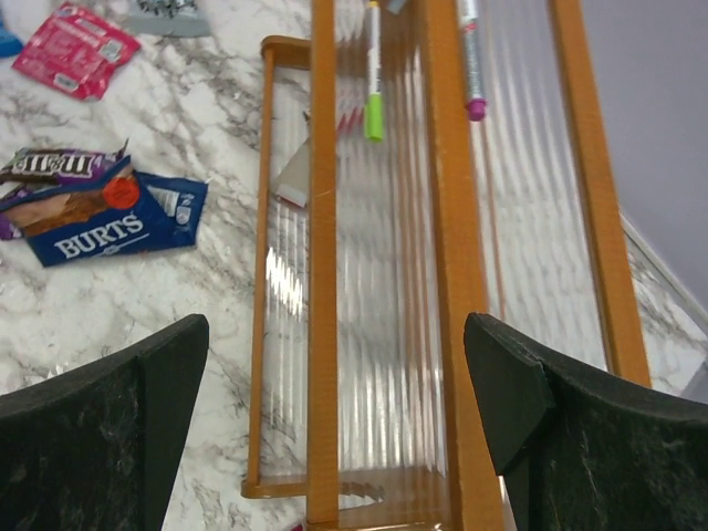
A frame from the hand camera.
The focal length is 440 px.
Prompt: How far is the spot at (x=608, y=333) from where the picture was taken? Round it.
Response: About 8 inches.

Prompt: How far from the camera would you say the spot at (x=102, y=330) is? Round it.
Response: About 16 inches.

Prompt: Work out how far the spot at (x=199, y=495) is from the camera's viewpoint. Round it.
Response: About 16 inches.

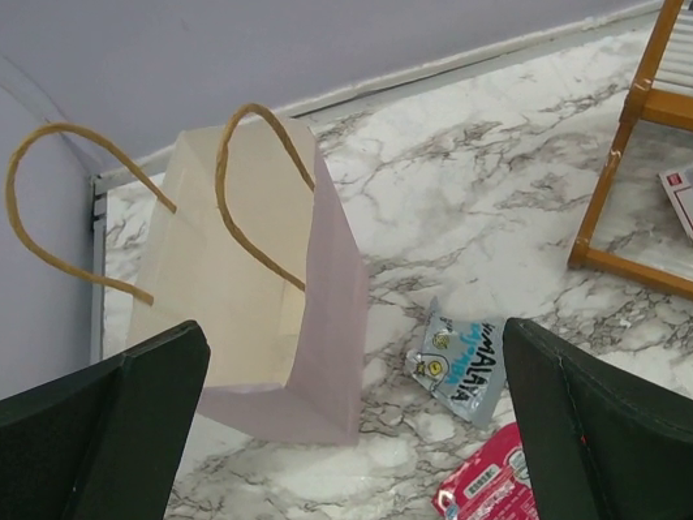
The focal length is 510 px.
Prompt: How far is the spot at (x=197, y=33) from where the picture was taken? Round it.
Response: About 20 inches.

Prompt: How far from the camera would you say the spot at (x=67, y=465) is? Round it.
Response: About 3 inches.

Prompt: Work out how far the spot at (x=551, y=86) is from the camera's viewpoint. Round it.
Response: About 21 inches.

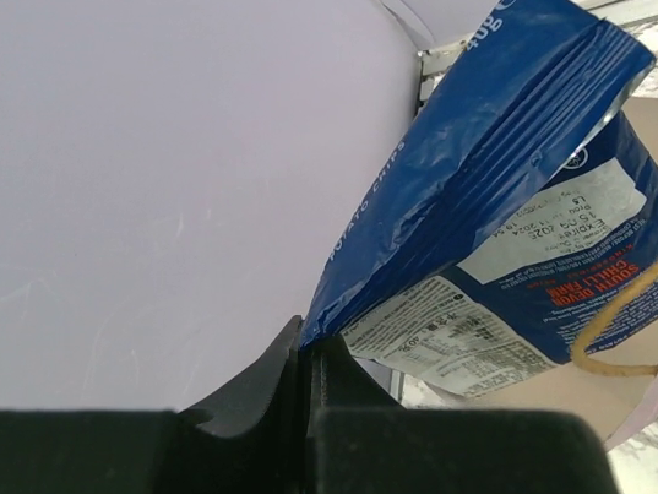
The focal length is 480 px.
Prompt: How far is the spot at (x=148, y=146) from where the picture was taken? Round it.
Response: About 12 inches.

Prompt: How far from the camera would you say the spot at (x=378, y=251) is? Round it.
Response: About 4 inches.

Prompt: Work out how far the spot at (x=119, y=15) is from the camera's viewpoint. Round it.
Response: About 12 inches.

